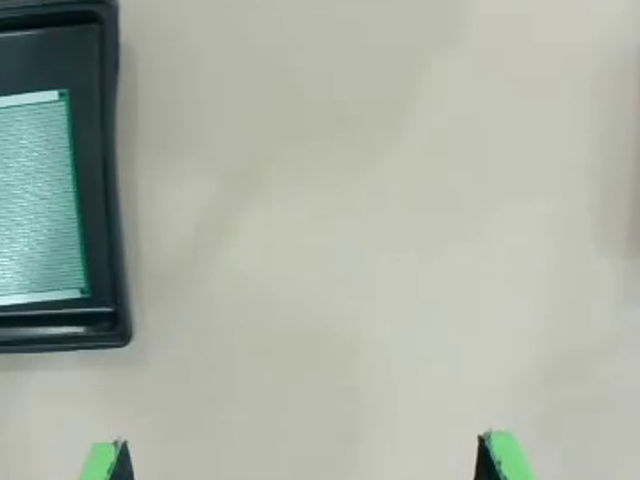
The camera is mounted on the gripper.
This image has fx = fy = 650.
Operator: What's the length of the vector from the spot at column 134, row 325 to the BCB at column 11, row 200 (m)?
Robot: 0.103 m
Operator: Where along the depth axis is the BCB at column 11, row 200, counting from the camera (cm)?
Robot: 33.7 cm
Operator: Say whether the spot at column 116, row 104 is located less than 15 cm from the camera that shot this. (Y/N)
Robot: N
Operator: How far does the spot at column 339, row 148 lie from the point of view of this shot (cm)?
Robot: 37.7 cm
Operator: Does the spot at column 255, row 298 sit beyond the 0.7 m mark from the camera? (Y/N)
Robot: N
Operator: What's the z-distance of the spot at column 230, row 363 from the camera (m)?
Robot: 0.389 m
